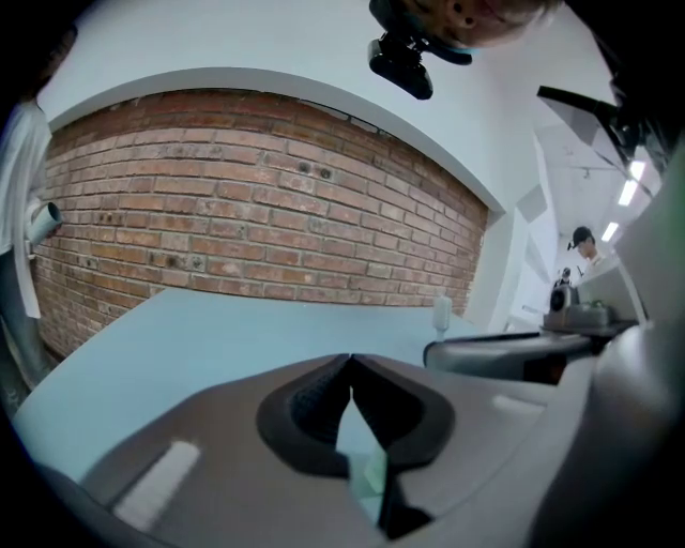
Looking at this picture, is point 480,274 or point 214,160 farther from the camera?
point 480,274

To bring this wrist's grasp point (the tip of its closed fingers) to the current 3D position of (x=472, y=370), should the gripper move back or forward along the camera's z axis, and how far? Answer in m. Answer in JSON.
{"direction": "back", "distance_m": 0.041}

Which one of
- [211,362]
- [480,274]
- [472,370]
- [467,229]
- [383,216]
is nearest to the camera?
[472,370]

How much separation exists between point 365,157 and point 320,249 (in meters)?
0.36

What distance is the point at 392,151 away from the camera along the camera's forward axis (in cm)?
51.6

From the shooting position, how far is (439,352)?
82mm

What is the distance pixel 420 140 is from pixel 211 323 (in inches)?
32.78

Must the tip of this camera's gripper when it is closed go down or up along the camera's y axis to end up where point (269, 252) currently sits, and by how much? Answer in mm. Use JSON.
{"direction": "up", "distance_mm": 117}

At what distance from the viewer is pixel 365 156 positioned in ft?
1.61

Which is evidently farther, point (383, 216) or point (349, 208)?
point (383, 216)

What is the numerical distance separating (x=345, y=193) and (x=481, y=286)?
3.197 feet

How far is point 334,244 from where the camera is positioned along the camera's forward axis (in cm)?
52.5

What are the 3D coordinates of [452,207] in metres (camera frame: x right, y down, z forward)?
(0.529, -0.327, 0.681)

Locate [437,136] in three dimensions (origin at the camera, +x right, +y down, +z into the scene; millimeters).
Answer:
(326, -485, 423)

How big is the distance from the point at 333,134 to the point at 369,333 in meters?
0.64

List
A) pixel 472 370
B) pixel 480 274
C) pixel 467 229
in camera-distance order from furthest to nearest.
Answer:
pixel 480 274, pixel 467 229, pixel 472 370

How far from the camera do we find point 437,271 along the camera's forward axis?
726mm

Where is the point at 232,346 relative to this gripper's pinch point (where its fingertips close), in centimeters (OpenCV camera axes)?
(-22.9, 9.1, 15.5)

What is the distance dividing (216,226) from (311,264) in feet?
1.03

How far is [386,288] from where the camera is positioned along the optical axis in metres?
0.64

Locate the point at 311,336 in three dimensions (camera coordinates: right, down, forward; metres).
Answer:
(-0.078, 0.151, 0.365)

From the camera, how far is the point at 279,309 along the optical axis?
448mm

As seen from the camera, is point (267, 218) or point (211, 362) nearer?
point (211, 362)

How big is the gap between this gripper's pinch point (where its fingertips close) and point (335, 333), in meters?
0.31

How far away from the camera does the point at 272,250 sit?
46.3 centimetres

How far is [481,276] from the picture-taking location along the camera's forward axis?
84.1 centimetres

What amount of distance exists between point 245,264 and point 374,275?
441 mm
